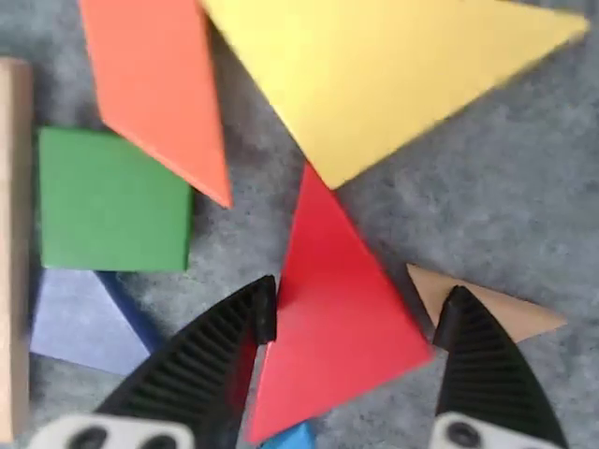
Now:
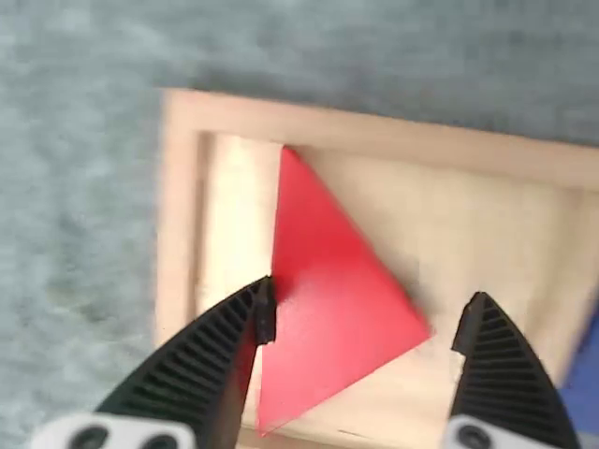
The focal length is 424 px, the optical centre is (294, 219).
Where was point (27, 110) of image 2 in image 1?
out of view
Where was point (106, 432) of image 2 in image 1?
on the gripper
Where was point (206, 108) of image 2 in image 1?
out of view
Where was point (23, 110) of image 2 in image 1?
out of view
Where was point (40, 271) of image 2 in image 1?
out of view
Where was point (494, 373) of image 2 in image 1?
on the gripper
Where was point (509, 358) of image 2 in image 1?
on the gripper
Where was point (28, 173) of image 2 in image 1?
out of view
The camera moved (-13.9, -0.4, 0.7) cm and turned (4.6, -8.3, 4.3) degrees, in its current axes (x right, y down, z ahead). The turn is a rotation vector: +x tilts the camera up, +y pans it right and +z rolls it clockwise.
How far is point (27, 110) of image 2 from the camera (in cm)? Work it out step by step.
Match in image 1: out of view, so can't triangulate
Estimated depth ≈ 13.8 cm
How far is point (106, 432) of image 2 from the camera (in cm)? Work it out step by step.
Match in image 1: it moves with the camera, so can't triangulate
Estimated depth ≈ 7.2 cm
